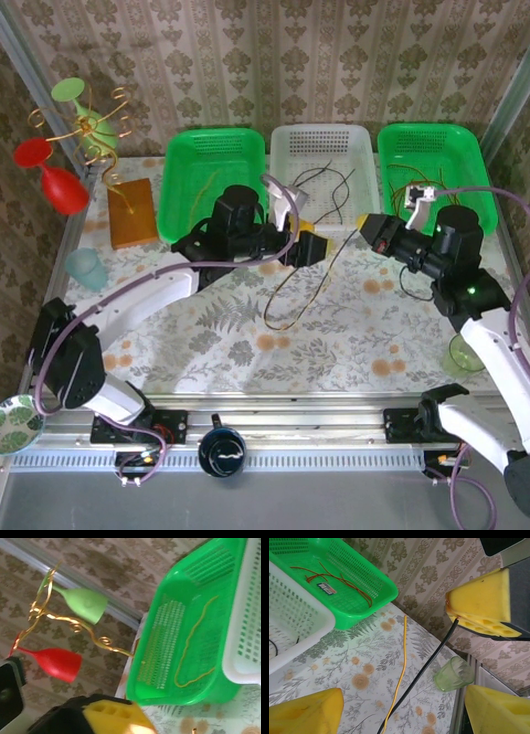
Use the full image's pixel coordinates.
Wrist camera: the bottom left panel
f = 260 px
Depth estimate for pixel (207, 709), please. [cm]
48.2 centimeters

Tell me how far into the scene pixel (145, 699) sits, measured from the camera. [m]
0.496 meters

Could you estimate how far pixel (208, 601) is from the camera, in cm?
64.2 centimeters

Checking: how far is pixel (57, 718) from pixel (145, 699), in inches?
12.1 inches

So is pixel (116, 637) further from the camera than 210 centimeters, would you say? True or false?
false

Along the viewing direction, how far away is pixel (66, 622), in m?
0.888 meters

